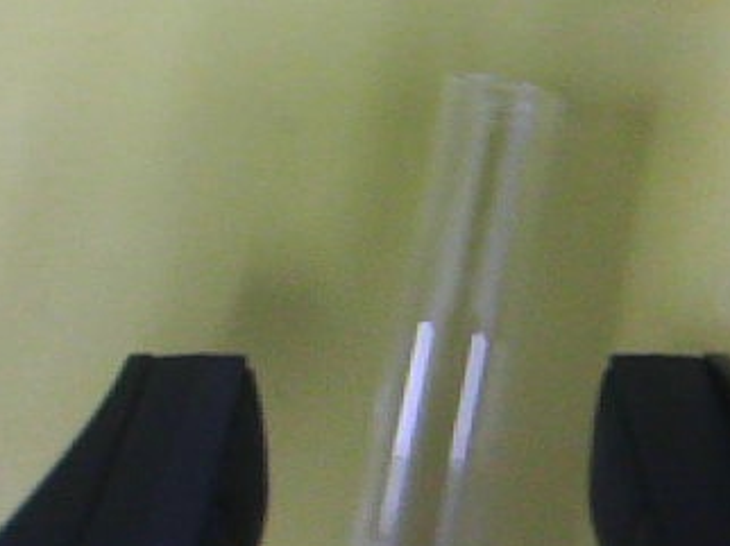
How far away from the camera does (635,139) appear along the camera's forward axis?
170mm

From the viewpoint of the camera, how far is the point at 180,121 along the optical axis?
189 millimetres

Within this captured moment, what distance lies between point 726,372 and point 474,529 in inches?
2.88

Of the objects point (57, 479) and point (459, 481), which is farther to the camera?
point (459, 481)

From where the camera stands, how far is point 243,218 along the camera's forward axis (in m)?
0.184

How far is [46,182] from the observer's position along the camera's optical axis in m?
0.193

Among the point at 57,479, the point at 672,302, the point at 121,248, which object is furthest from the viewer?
the point at 121,248

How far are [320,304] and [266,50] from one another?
0.045 meters

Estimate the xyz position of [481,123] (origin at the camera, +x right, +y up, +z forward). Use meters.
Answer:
(0.018, 0.024, 0.175)

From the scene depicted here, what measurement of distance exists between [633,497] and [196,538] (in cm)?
3.6

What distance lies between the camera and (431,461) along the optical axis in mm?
173

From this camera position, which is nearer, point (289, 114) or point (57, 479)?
point (57, 479)

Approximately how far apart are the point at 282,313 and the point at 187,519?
0.303 feet

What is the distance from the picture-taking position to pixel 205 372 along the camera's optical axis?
0.352 ft

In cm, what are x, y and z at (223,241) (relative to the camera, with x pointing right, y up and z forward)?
(-2.3, 0.5, 18.4)

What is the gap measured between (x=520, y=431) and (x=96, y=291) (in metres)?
0.073

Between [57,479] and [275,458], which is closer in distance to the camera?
[57,479]

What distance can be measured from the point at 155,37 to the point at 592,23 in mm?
75

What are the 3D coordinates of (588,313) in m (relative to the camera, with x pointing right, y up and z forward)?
(0.033, -0.006, 0.169)

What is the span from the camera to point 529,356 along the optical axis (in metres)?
0.170

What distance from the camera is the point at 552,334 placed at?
0.557ft

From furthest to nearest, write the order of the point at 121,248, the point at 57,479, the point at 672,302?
1. the point at 121,248
2. the point at 672,302
3. the point at 57,479

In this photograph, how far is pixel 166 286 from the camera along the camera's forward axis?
185 millimetres
